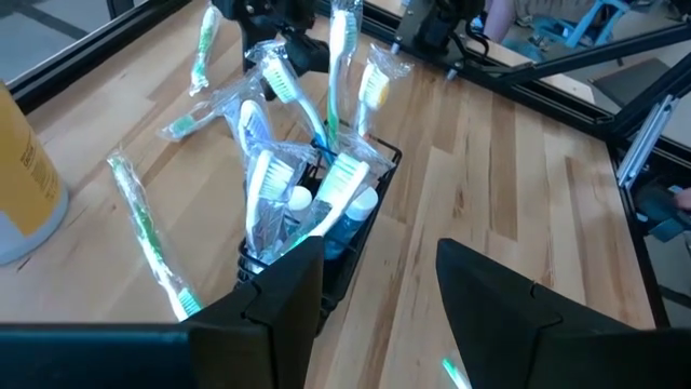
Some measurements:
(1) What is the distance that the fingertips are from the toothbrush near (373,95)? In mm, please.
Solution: 144 mm
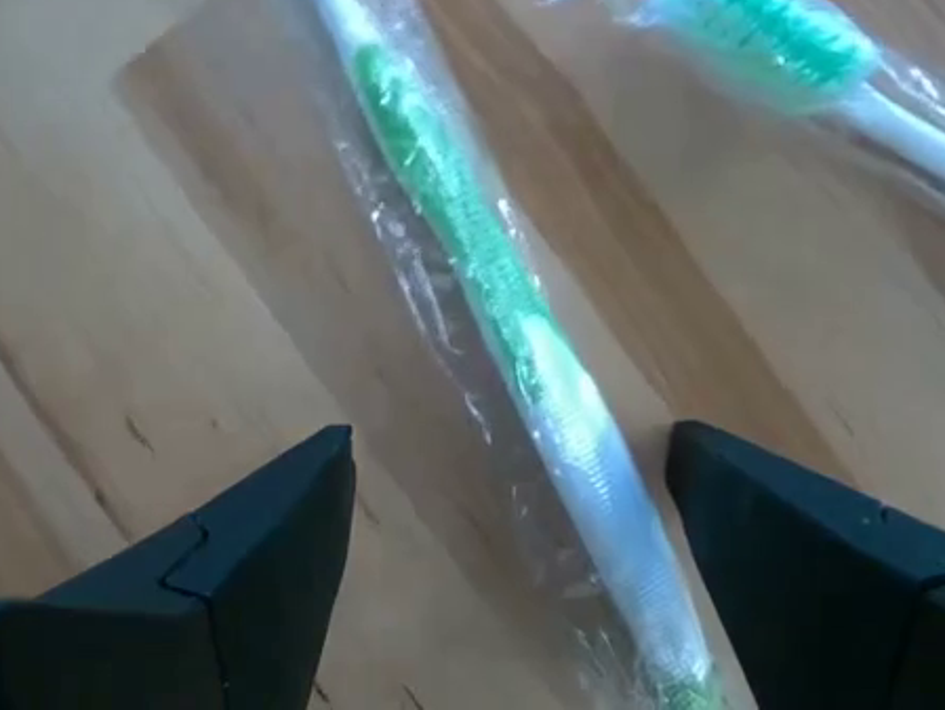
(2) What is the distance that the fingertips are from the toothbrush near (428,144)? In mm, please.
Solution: 49 mm
